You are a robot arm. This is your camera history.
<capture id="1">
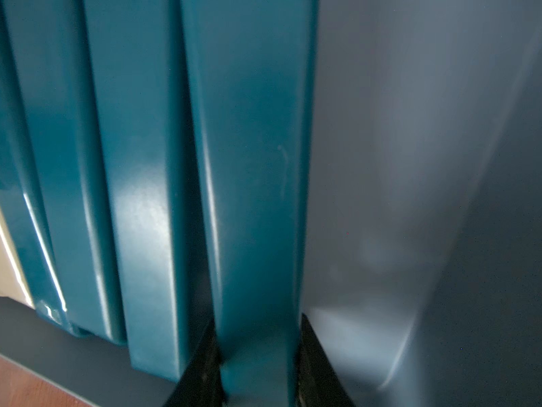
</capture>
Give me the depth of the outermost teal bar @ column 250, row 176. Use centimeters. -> It's roughly 6.1 centimetres from the lens.
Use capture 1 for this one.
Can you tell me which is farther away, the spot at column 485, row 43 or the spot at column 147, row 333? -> Looks like the spot at column 147, row 333.
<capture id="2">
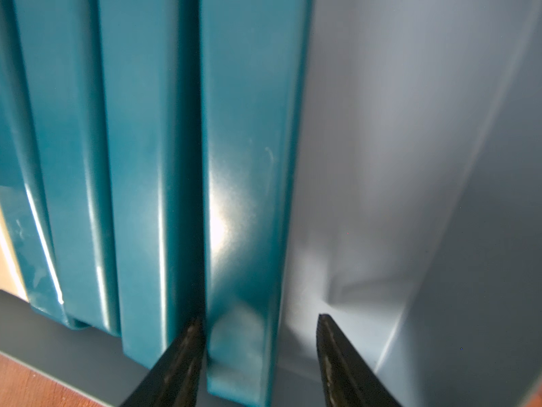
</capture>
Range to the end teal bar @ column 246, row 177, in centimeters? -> 6.6 centimetres.
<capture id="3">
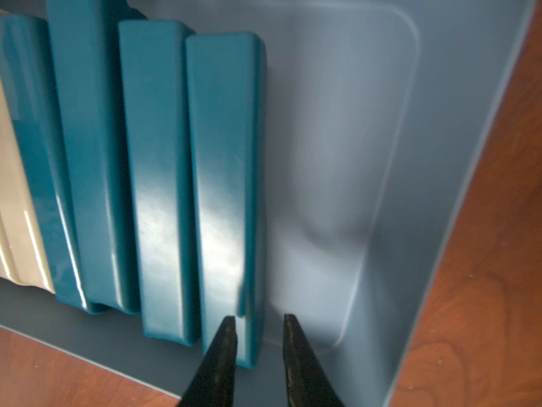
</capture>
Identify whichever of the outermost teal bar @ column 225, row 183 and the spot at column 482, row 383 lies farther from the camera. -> The spot at column 482, row 383, I'd say.
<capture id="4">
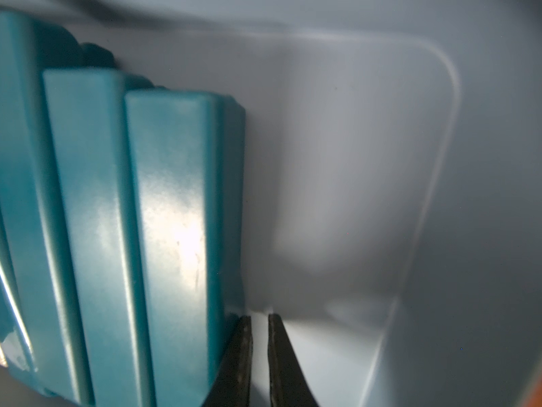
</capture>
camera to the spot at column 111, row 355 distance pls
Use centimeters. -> Close to 8.2 centimetres.
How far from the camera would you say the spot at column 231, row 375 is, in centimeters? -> Maybe 6.9 centimetres.
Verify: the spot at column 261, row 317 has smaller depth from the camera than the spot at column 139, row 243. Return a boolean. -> False
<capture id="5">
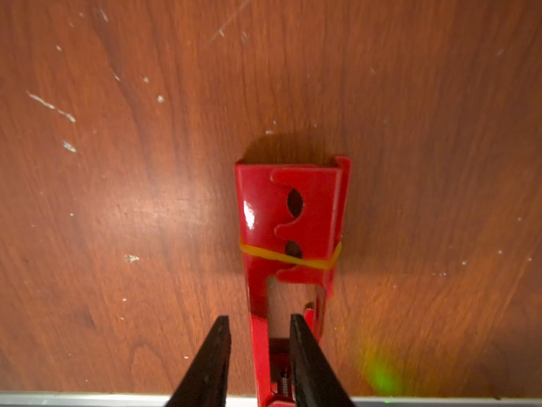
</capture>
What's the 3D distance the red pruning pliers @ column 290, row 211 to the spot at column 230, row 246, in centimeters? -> Somewhere around 4.3 centimetres.
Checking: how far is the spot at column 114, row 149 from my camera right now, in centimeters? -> Its depth is about 9.7 centimetres.
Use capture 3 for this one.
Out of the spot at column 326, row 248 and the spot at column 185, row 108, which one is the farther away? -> That's the spot at column 326, row 248.
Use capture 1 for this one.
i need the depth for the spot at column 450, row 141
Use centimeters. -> Roughly 7.6 centimetres from the viewpoint.
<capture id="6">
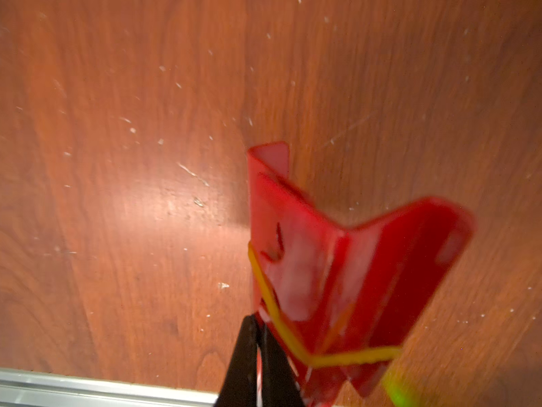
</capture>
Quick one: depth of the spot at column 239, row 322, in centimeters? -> It's 16.2 centimetres away.
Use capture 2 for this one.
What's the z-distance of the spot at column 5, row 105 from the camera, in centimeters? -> It's roughly 8.2 centimetres from the lens.
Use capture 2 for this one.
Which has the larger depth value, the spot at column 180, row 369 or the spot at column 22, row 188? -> The spot at column 22, row 188 is the more distant one.
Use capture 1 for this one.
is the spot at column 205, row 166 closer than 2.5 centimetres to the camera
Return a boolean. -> False
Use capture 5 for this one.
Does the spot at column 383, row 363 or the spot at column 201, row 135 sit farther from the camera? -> The spot at column 383, row 363 is the more distant one.
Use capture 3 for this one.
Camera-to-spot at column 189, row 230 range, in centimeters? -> The spot at column 189, row 230 sits about 9.8 centimetres away.
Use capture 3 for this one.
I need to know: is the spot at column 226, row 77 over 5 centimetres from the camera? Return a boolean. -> True
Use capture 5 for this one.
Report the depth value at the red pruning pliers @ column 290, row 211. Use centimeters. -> 8.6 centimetres.
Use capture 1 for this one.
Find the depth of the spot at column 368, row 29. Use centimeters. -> Close to 7.2 centimetres.
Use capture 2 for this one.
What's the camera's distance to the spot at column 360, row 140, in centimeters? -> 8.5 centimetres, roughly.
